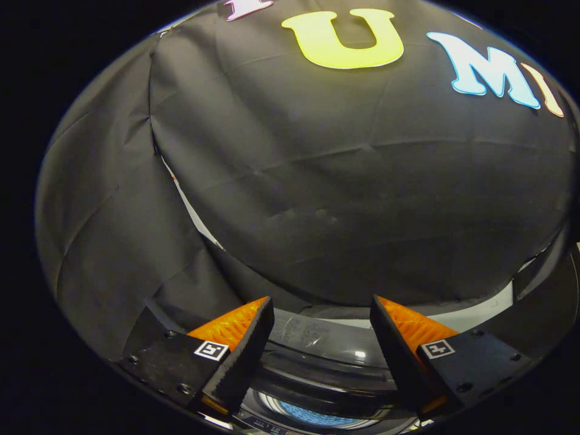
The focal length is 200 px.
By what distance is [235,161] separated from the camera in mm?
560

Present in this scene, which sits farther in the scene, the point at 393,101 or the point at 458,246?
the point at 458,246

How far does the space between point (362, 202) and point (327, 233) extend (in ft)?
0.581

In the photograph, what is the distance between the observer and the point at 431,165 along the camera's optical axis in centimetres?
44.1

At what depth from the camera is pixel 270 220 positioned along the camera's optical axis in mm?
672

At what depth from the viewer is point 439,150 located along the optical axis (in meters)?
0.405

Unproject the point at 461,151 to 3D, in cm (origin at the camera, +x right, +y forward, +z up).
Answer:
(47.1, 37.3, 23.1)

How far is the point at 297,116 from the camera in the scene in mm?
473

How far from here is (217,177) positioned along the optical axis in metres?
0.586

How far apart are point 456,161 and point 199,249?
884 mm

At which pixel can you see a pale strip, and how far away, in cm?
(464,315), 60.9 cm

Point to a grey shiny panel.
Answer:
(311, 335)

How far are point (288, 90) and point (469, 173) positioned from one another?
59.2 cm

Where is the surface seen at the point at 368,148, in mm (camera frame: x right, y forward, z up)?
(205, 482, 219)

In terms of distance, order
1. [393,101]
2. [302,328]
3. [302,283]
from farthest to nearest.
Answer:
[302,283] > [393,101] > [302,328]

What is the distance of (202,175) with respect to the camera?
577 millimetres

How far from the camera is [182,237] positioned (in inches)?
23.41

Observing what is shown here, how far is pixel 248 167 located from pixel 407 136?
46.5 cm

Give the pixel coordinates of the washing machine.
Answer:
(320, 378)

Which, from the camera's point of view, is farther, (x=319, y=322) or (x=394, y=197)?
(x=394, y=197)
